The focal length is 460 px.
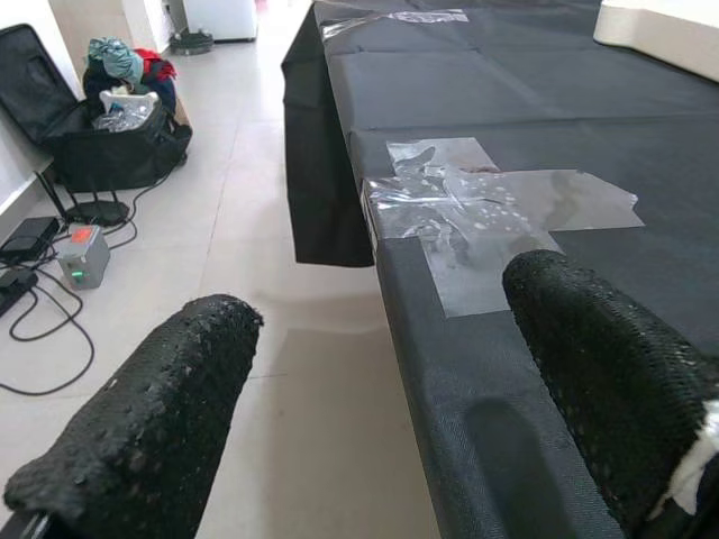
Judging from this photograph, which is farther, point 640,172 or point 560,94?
point 560,94

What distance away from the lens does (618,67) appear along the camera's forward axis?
41.9 cm

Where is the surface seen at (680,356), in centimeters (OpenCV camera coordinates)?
(4.1, 1.1, 6.1)

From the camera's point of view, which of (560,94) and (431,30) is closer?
(560,94)

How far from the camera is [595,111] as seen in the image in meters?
0.331

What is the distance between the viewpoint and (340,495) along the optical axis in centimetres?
83.2

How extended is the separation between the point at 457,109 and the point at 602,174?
12.1 centimetres

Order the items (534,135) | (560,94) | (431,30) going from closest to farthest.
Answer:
(534,135) < (560,94) < (431,30)

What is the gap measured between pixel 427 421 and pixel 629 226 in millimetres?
146

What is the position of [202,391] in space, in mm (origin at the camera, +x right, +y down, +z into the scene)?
(-27, 19, 74)

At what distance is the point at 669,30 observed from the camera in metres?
0.425

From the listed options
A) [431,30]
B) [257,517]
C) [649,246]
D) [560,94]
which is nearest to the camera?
[649,246]

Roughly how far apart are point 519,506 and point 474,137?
23.2 cm

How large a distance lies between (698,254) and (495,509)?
0.150 meters

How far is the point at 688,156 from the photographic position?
276 millimetres

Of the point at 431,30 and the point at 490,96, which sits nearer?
the point at 490,96

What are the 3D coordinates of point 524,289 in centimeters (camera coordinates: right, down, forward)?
(3.2, 0.3, 9.4)

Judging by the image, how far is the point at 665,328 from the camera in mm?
67

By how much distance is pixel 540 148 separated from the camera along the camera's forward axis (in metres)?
0.280

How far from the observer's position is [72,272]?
1.279m

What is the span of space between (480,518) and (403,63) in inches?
16.02

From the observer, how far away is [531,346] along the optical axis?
9.5 cm

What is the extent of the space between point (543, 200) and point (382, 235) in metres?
0.085
